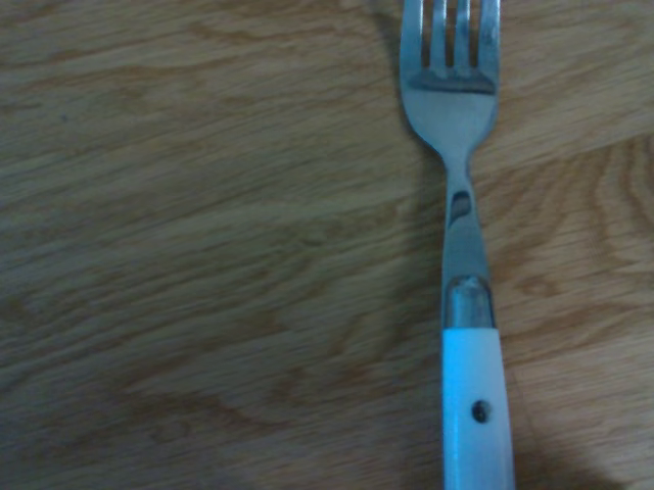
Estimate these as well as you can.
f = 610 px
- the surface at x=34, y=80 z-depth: 184 millimetres
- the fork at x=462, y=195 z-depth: 166 millimetres
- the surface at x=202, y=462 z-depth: 156 millimetres
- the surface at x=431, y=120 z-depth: 174 millimetres
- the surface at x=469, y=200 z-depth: 166 millimetres
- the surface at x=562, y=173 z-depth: 176 millimetres
